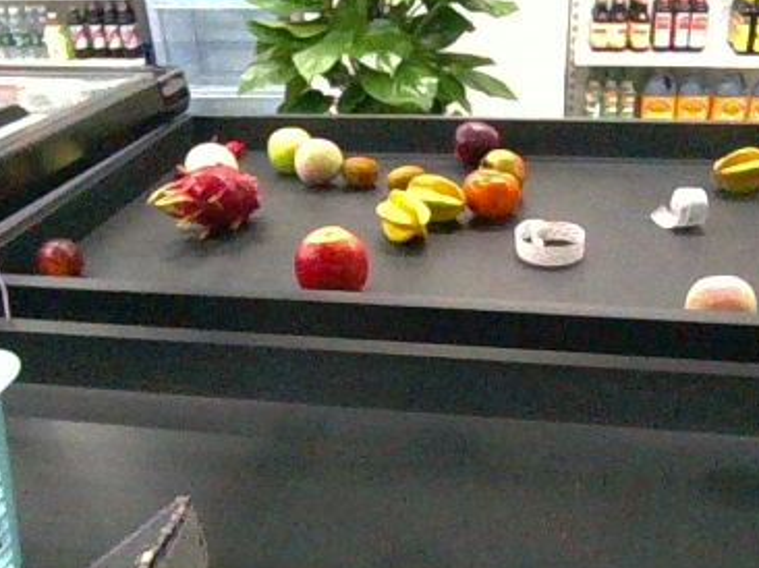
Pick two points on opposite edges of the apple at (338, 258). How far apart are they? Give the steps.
Actual span ≈ 9.2 cm
Edges: (295, 258), (368, 258)
Span in the image = 368 − 295 = 73 px
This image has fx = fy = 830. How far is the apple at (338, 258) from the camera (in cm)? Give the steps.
Distance = focal length × actual span / span in the image = 830 × 9.2 / 73 = 104.6 cm
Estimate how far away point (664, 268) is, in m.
1.12
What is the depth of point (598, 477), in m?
0.75
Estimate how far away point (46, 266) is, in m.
1.10
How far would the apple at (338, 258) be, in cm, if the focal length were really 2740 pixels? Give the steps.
Distance = focal length × actual span / span in the image = 2740 × 9.2 / 73 = 345.3 cm
